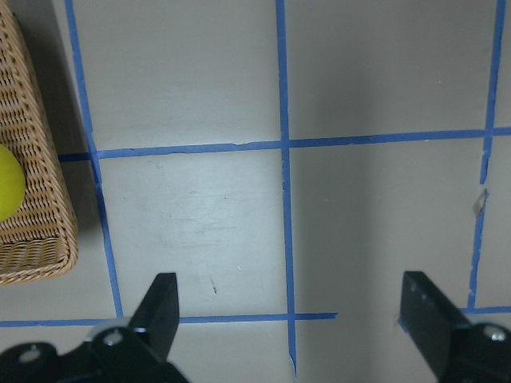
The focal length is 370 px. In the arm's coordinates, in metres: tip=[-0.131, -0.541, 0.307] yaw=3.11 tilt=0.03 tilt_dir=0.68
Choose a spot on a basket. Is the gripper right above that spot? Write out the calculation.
Basket: pixel (36, 167)
Going straight down, the gripper lands at: (283, 165)
Gap right in the image ~ -0.299 m
Gap up in the image ~ 0.003 m
Image right, in the arm's axes = (cos(yaw), sin(yaw)) = (cos(3.11), sin(3.11)) = (-1.000, 0.032)
Image up, in the arm's axes = (-sin(yaw), cos(yaw)) = (-0.032, -1.000)
Move = gap right * image right + gap up * image up = -0.299 * (-1.000, 0.032) + 0.003 * (-0.032, -1.000) = (0.299, -0.013) m
Goal = tip + move = (-0.131, -0.541) + (0.299, -0.013) = (0.168, -0.554) m
Distance to move = sqrt(0.299**2 + (-0.013)**2) = 0.299 m
Lined up (within 0.02 m)? 0.299 >= 0.02, so no
